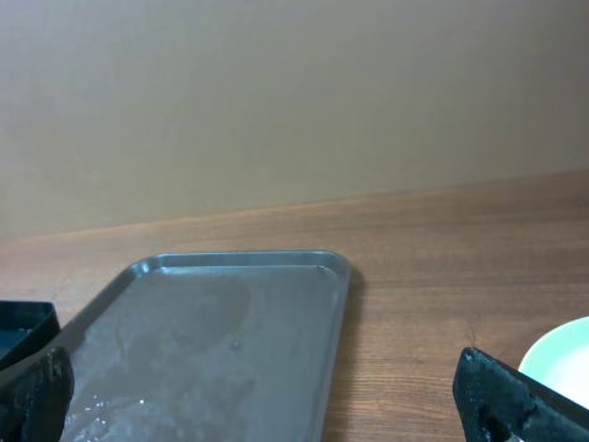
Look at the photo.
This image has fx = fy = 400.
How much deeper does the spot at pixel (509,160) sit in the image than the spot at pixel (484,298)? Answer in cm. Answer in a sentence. The spot at pixel (509,160) sits 19.9 cm further back.
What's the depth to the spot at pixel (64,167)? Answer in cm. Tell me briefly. About 65.3 cm.
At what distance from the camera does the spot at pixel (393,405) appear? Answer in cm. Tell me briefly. Estimated at 29.0 cm.
